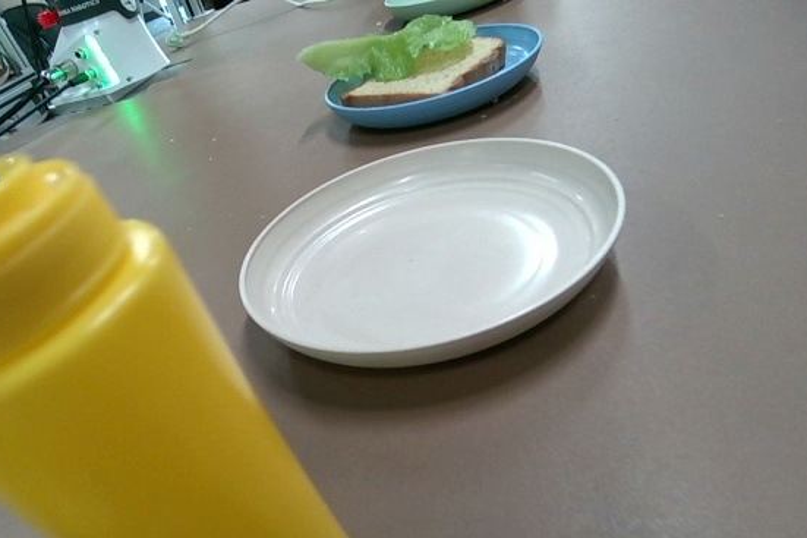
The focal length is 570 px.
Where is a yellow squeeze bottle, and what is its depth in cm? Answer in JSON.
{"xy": [65, 370], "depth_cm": 7.2}
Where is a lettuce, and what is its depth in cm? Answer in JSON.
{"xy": [384, 57], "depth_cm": 51.8}
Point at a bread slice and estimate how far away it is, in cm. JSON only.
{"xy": [443, 72], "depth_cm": 48.7}
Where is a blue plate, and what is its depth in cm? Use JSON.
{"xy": [429, 106], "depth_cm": 43.9}
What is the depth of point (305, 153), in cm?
49.8
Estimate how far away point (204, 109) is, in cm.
71.4
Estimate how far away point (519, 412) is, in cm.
21.6
